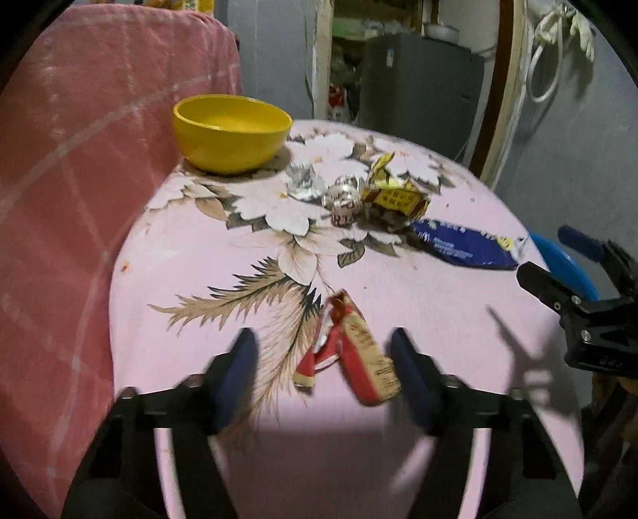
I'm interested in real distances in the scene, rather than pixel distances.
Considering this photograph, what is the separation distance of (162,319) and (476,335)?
0.671 feet

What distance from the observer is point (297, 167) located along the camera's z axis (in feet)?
0.721

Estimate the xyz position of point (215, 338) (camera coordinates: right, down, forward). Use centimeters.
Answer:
(-5.8, 3.8, 12.3)

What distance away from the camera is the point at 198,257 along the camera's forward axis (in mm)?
153

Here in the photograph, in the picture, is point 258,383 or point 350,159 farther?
point 350,159

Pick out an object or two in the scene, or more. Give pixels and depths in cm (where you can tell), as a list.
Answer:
- pink flowered table (180, 260): 14.8 cm
- pink checked cloth (79, 160)
- red snack wrapper (351, 351): 10.8 cm
- crumpled yellow wrapper (395, 196): 18.3 cm
- yellow bowl (231, 132): 18.3 cm

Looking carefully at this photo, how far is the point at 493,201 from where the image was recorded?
274 millimetres

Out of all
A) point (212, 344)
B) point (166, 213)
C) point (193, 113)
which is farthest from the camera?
point (193, 113)

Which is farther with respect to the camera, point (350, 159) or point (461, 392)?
point (350, 159)

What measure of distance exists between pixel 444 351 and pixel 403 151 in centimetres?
27.5

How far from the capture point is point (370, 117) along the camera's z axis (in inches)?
45.93

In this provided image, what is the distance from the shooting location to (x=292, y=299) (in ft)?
0.473

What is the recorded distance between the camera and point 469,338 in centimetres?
13.8

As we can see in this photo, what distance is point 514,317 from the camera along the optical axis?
0.496 ft

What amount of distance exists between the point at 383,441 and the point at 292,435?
0.045 meters

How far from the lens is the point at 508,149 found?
66.6 cm

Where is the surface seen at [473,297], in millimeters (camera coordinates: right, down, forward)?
(120, 22, 163)

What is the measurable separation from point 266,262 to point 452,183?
0.268 meters
